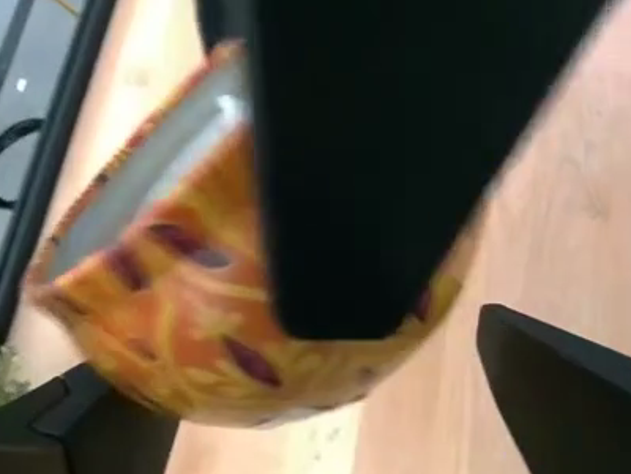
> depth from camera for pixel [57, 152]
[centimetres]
45.5 centimetres
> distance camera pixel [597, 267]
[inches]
13.6 inches
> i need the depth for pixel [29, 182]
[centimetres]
44.5 centimetres
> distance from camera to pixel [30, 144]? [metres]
1.377 metres
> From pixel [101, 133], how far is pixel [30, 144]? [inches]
43.8 inches
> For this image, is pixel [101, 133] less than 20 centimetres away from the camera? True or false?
False
